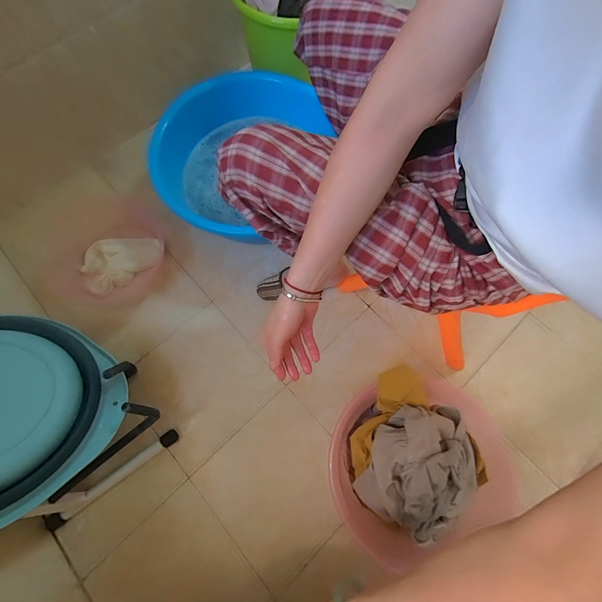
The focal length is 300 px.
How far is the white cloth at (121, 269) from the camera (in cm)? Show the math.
Endpoints: (83, 283), (163, 241)
Actual size ≈ 24.3 cm
Size in the image = √((163 − 83)² + (283 − 241)²) = 90 px
Distance from the camera = focal length × actual size / size in the image = 300 × 24.3 / 90 = 81.0 cm
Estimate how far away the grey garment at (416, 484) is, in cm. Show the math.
Endpoints: (455, 408), (386, 521)
Actual size ≈ 25.5 cm
Size in the image = √((455 − 386)² + (521 − 408)²) = 132 px
Distance from the camera = focal length × actual size / size in the image = 300 × 25.5 / 132 = 58.0 cm
